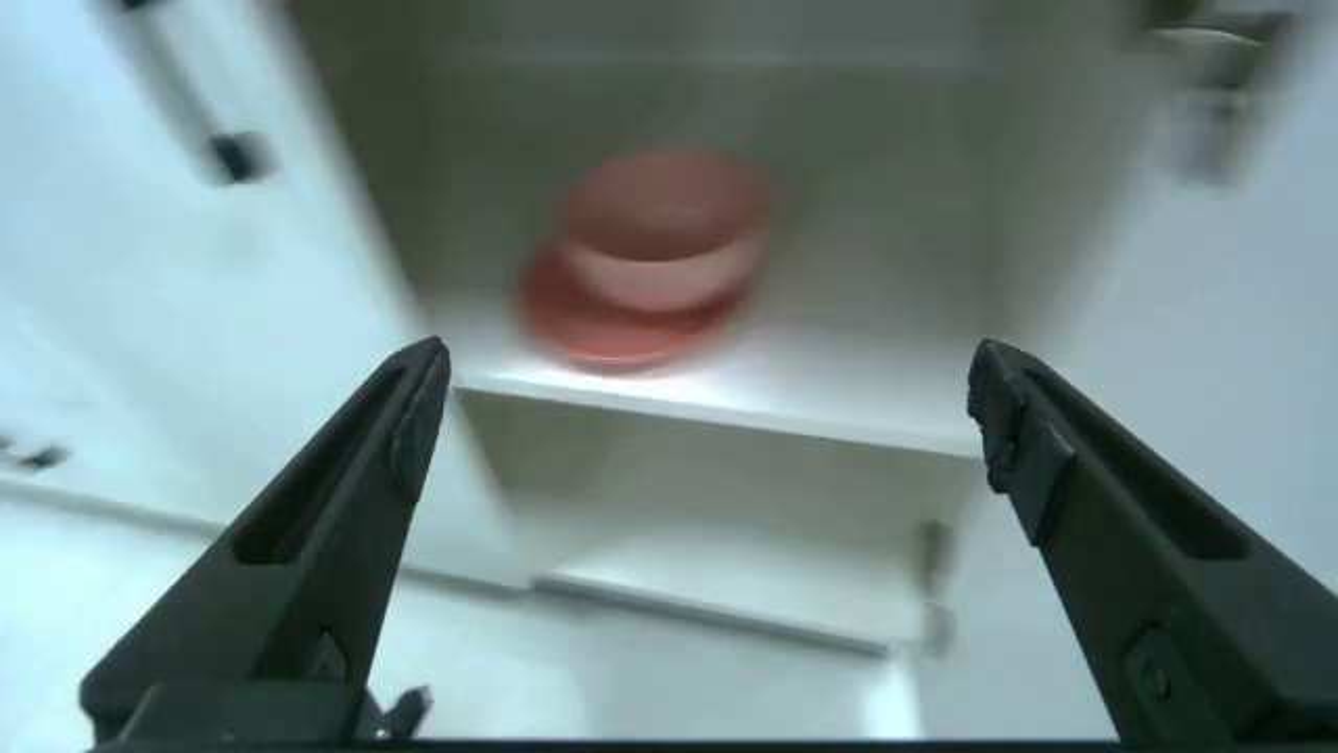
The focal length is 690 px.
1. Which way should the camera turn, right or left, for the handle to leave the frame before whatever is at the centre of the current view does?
right
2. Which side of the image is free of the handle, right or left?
right
